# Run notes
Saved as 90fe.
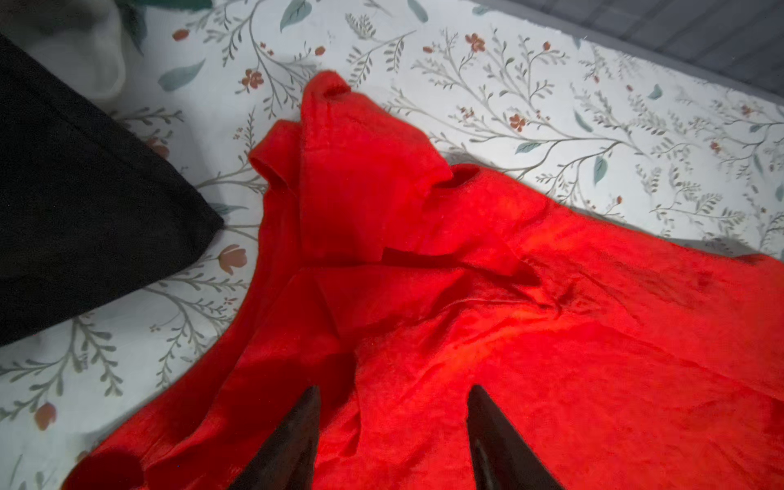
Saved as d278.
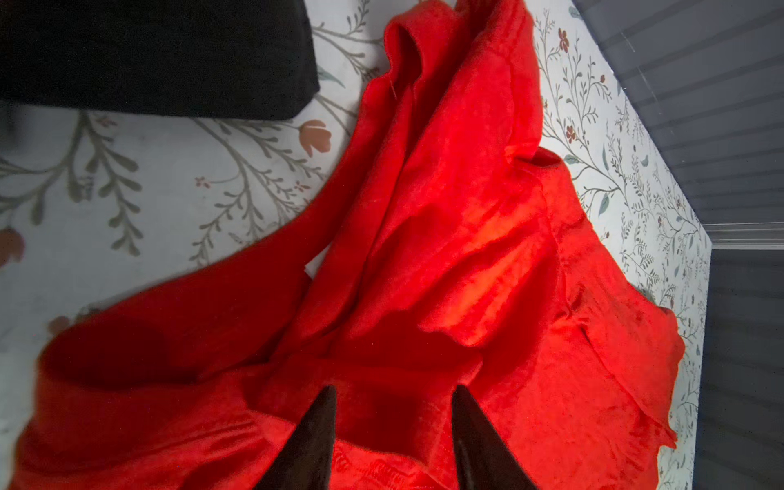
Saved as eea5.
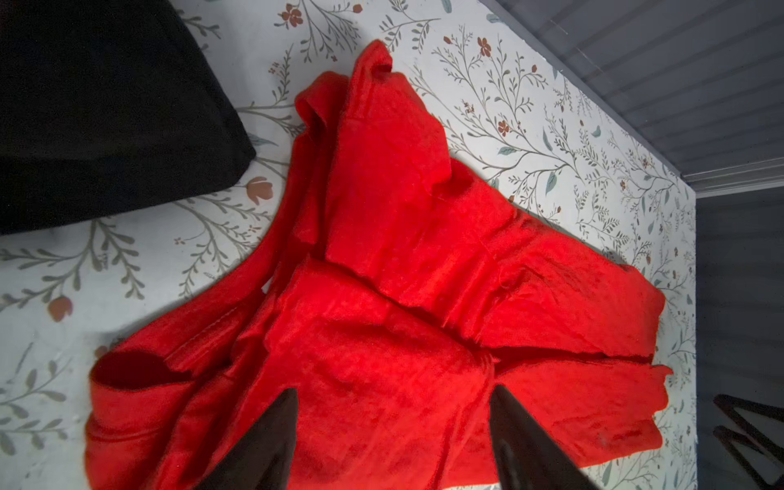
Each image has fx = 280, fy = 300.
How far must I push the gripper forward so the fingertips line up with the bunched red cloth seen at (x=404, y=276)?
4.4 inches

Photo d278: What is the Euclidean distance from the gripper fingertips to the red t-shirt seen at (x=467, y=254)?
3.8 inches

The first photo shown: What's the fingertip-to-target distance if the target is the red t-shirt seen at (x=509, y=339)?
5.2 inches

